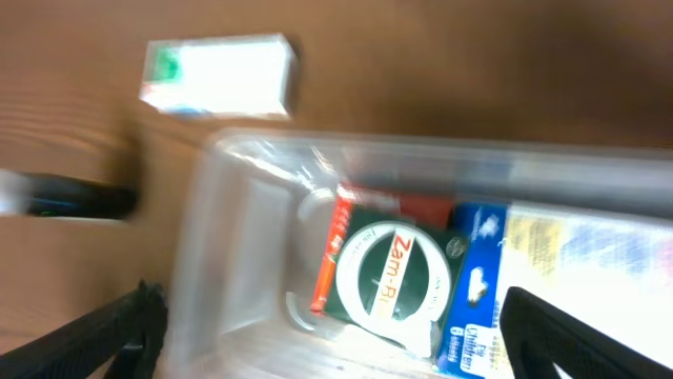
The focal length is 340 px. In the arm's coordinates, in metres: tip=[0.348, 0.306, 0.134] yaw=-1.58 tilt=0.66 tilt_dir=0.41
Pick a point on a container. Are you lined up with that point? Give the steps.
Container: pixel (246, 332)
Going straight down, the gripper lands at: (387, 279)
Error right in the picture ≈ -0.117 m
Error up in the picture ≈ -0.049 m
Picture right, in the arm's axes = (cos(yaw), sin(yaw)) = (cos(-1.58), sin(-1.58)) = (-0.009, -1.000)
Picture up, in the arm's axes = (-sin(yaw), cos(yaw)) = (1.000, -0.009)
Move = error right × picture right + error up × picture up = -0.117 × (-0.009, -1.000) + (-0.049) × (1.000, -0.009) = (-0.048, 0.117) m
Target = tip + move = (0.348, 0.306) + (-0.048, 0.117) = (0.300, 0.423) m
Length of the move = √((-0.048)² + 0.117²) = 0.126 m
Lined up (within 0.02 m)? 0.126 ≥ 0.02, so no
